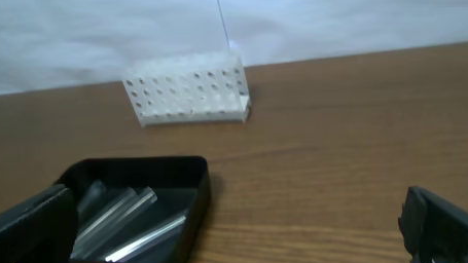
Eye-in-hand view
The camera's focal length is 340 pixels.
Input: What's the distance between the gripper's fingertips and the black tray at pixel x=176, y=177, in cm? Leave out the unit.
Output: 29.3
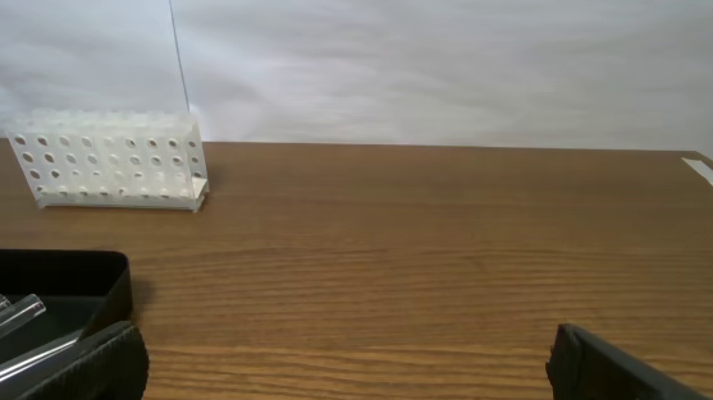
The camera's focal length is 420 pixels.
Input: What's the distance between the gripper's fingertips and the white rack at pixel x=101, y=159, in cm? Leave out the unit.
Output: 43.1
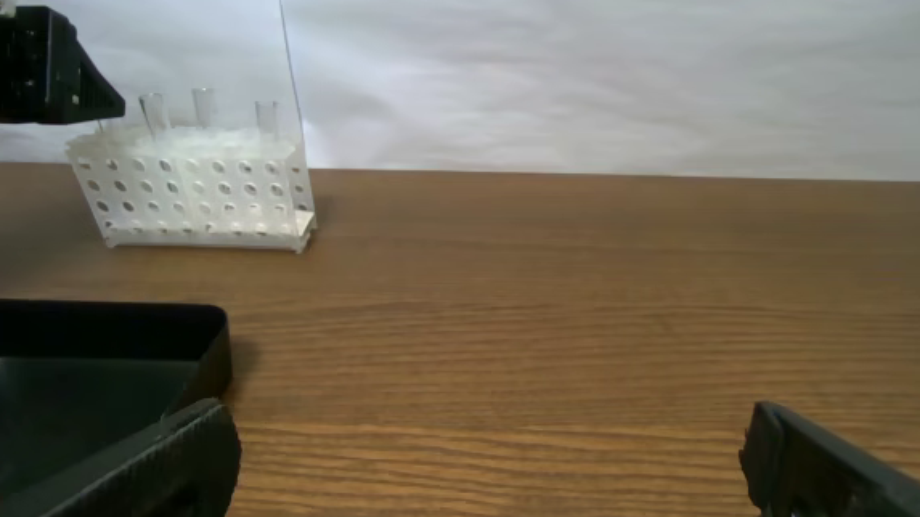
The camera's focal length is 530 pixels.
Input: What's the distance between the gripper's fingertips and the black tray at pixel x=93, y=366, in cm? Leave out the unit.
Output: 35.1
